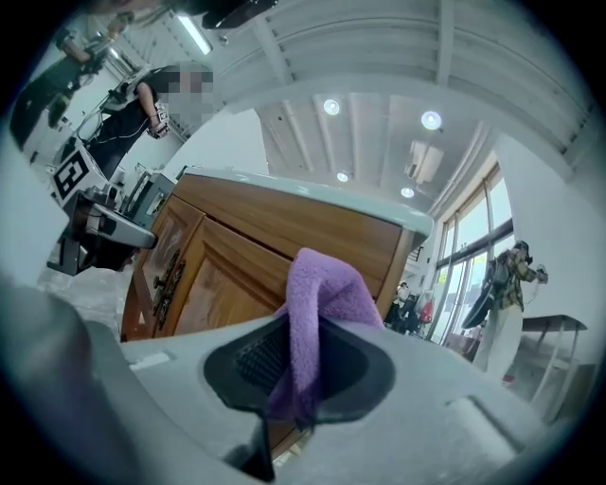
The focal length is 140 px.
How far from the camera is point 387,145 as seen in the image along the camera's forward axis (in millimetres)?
4450

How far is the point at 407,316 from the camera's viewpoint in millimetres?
3460

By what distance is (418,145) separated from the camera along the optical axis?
10.892ft

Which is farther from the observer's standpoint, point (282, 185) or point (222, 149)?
point (222, 149)

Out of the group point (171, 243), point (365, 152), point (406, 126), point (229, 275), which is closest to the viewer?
point (229, 275)

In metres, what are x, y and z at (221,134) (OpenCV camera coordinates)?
(-1.883, -2.433, 2.487)

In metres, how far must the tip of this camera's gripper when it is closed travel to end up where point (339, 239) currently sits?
0.075

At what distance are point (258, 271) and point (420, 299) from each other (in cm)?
507.3

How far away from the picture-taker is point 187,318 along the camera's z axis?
0.164 meters

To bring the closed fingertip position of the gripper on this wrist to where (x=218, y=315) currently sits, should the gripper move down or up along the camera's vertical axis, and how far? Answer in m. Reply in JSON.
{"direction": "down", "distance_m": 0.037}

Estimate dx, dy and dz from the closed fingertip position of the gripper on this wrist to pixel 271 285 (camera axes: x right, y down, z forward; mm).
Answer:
(-26, -11, 30)

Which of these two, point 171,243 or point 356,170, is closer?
point 171,243

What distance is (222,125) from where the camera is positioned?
2.365 metres

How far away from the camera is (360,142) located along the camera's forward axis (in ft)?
16.540

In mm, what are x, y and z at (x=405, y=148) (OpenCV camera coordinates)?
(3693, -3482, 4027)

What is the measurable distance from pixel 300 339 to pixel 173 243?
323 millimetres

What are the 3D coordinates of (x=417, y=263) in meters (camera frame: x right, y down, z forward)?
(4.365, 0.805, 4.710)

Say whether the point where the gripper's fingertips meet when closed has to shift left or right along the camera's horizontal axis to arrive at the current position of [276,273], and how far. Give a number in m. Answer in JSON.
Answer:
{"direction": "left", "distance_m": 0.022}

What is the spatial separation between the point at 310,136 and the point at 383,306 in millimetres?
7741

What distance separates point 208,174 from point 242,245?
23.8cm

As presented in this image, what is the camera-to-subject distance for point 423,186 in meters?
4.520

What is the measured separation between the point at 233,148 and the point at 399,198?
6891 millimetres

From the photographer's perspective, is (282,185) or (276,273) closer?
(276,273)

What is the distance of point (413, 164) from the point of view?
12.812ft

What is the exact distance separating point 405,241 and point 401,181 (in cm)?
714.1

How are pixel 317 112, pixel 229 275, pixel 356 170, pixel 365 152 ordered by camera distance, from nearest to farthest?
pixel 229 275 < pixel 317 112 < pixel 365 152 < pixel 356 170

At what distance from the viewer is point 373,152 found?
5.160m
